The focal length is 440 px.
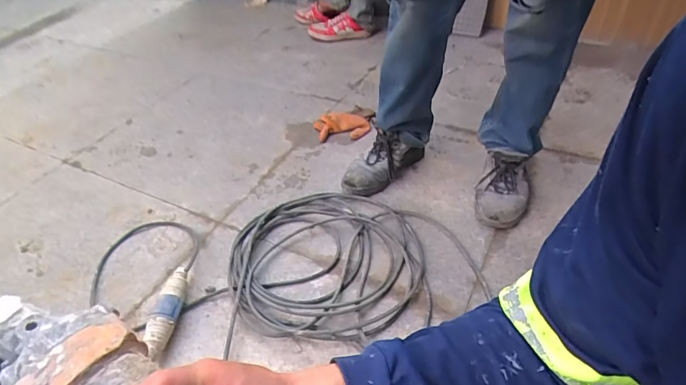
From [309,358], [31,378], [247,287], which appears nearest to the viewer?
[31,378]

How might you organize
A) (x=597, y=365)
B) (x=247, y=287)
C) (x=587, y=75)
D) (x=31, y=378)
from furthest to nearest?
(x=587, y=75)
(x=247, y=287)
(x=597, y=365)
(x=31, y=378)

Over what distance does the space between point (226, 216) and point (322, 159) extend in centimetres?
29.9

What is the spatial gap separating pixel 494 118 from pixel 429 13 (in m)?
0.310

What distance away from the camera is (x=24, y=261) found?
1015 millimetres

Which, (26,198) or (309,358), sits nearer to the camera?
(309,358)

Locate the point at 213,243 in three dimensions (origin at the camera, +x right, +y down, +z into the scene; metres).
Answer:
(-0.296, 0.116, 1.014)

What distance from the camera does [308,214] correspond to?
3.416 feet

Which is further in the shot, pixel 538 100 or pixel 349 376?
pixel 538 100

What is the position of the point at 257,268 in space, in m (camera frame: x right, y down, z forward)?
(-0.183, 0.162, 0.941)

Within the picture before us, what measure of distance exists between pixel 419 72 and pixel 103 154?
99.0 cm

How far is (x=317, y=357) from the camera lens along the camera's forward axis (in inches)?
31.38

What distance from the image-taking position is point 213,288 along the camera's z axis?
0.920m

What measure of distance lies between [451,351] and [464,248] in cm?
65.5

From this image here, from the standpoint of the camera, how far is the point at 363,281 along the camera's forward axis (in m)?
0.906

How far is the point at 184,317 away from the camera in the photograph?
0.868 m

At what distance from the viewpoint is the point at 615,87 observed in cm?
130.7

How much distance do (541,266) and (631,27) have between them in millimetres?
1483

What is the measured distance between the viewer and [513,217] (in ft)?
3.093

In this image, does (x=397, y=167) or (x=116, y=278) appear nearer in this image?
(x=116, y=278)

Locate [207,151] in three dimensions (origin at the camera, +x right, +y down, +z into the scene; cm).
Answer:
(-39.5, -12.0, 128.7)

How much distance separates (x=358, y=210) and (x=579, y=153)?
1.927 ft

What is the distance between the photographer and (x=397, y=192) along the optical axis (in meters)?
1.072
